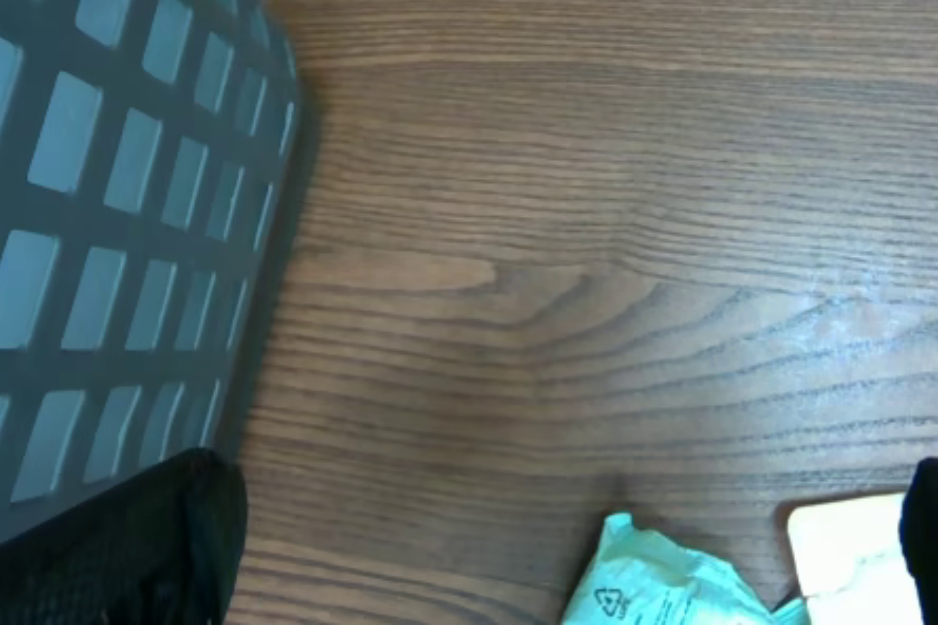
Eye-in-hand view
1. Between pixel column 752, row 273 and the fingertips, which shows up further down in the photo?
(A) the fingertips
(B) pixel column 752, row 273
A
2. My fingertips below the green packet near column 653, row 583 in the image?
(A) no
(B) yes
A
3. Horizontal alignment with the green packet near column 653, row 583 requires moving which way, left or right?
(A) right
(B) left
A
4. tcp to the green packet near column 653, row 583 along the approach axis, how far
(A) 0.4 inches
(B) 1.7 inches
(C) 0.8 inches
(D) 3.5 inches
D
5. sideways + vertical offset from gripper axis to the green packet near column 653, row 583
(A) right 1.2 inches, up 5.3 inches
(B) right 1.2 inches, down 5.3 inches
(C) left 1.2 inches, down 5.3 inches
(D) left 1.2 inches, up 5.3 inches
B
